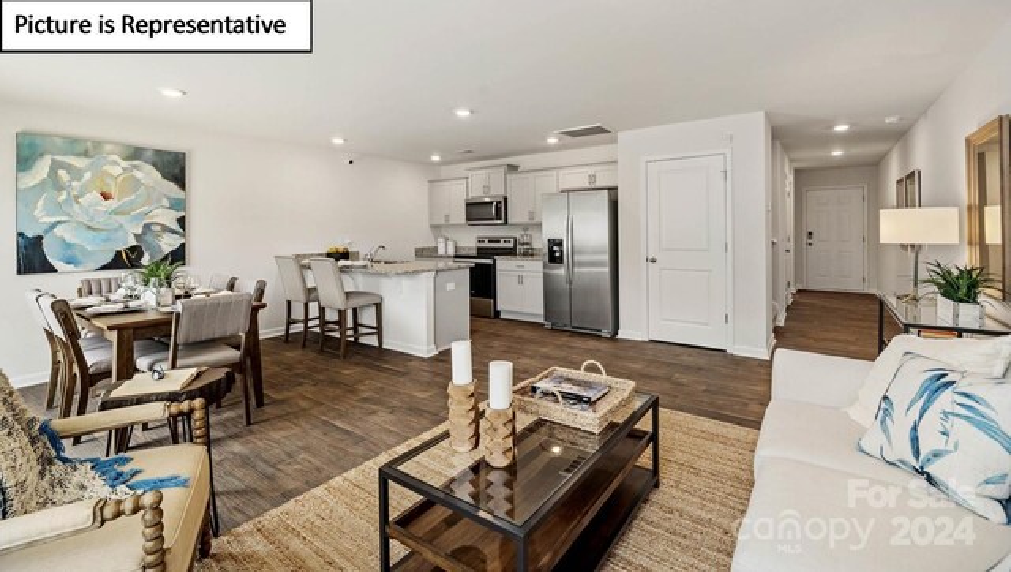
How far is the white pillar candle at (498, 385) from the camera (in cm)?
162.6
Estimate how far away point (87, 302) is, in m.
3.334
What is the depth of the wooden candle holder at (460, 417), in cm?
171.4
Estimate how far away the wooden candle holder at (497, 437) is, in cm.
163.4
